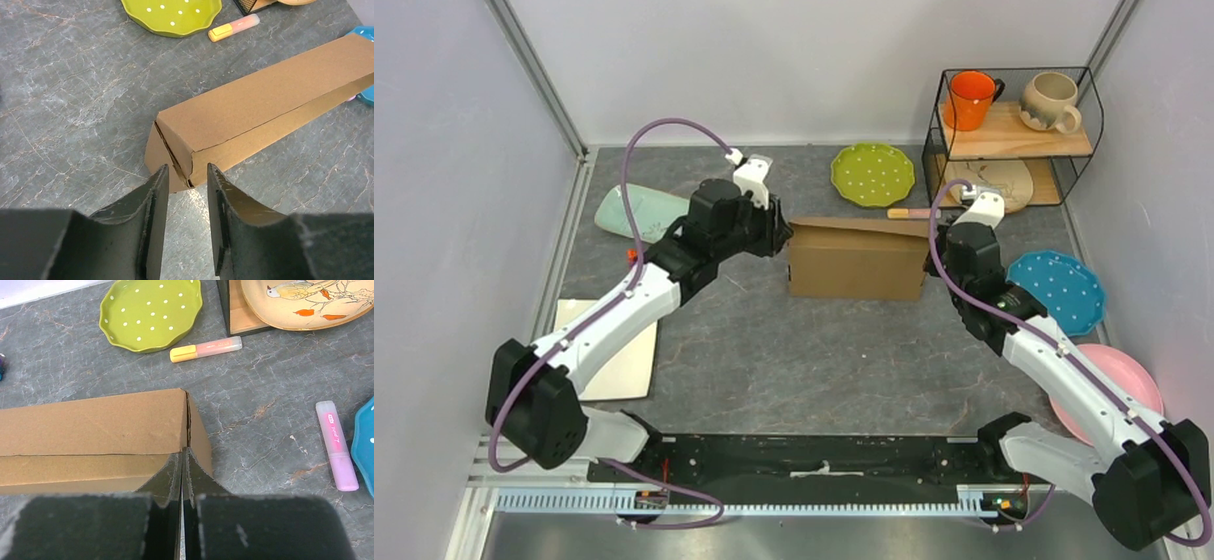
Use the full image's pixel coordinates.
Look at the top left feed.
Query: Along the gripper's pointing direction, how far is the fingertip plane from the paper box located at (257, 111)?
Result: 6.1 cm.
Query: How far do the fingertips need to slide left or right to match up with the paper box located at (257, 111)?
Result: Right by 5.8 cm.
